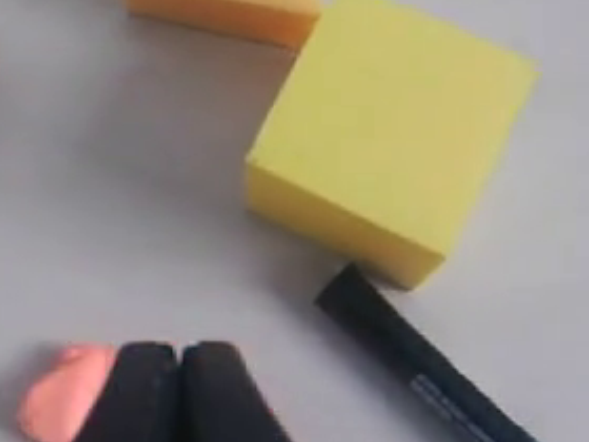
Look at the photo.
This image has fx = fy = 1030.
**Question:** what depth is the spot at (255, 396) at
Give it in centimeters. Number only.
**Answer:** 10.4

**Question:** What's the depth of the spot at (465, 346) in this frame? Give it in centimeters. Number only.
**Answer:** 33.8

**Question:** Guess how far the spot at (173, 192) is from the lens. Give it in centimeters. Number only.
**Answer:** 34.5

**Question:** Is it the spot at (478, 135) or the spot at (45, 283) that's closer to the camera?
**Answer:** spot at (478, 135)

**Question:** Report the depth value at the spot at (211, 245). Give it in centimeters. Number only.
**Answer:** 34.2

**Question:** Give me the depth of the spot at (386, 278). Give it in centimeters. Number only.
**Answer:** 33.9

